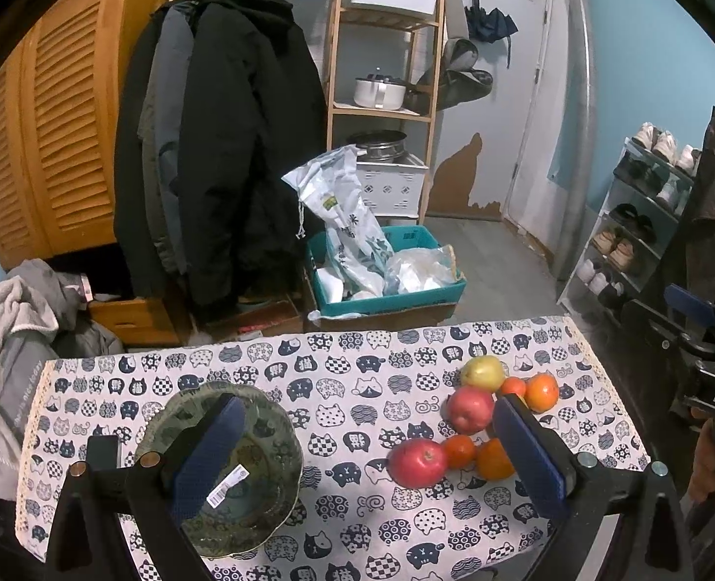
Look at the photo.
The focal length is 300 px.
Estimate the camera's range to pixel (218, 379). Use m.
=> 0.431
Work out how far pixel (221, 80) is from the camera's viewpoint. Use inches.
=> 17.0
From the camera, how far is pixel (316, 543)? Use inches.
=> 9.6
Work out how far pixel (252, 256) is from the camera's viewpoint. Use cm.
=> 70.7
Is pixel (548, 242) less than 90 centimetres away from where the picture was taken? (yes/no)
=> no
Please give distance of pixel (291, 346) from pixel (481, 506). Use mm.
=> 379
